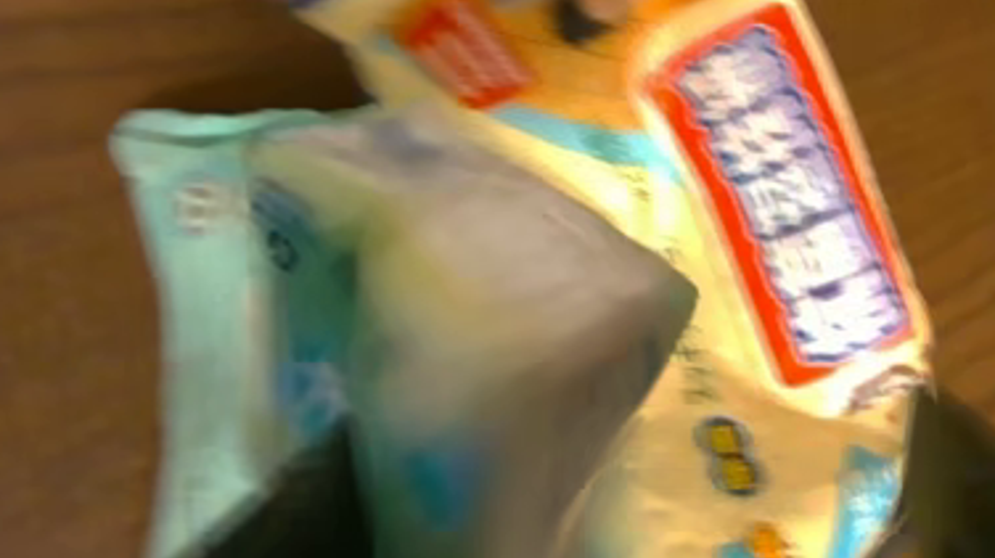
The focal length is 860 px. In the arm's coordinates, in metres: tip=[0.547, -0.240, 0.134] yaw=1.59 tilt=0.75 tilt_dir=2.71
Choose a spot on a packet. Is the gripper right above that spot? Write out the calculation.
Packet: at (594, 30)
Where the gripper would land: (417, 405)
Offset right in the image ≈ 0.024 m
Offset up in the image ≈ 0.083 m
Image right, in the arm's axes = (cos(yaw), sin(yaw)) = (cos(1.59), sin(1.59)) = (-0.019, 1.000)
Image up, in the arm's axes = (-sin(yaw), cos(yaw)) = (-1.000, -0.019)
Move = offset right × image right + offset up × image up = 0.024 × (-0.019, 1.000) + 0.083 × (-1.000, -0.019) = (-0.083, 0.022) m
Goal = tip + move = (0.547, -0.240) + (-0.083, 0.022) = (0.464, -0.218) m
Length of the move = √((-0.083)² + 0.022²) = 0.086 m
Lined up (within 0.02 m)? 0.086 ≥ 0.02, so no
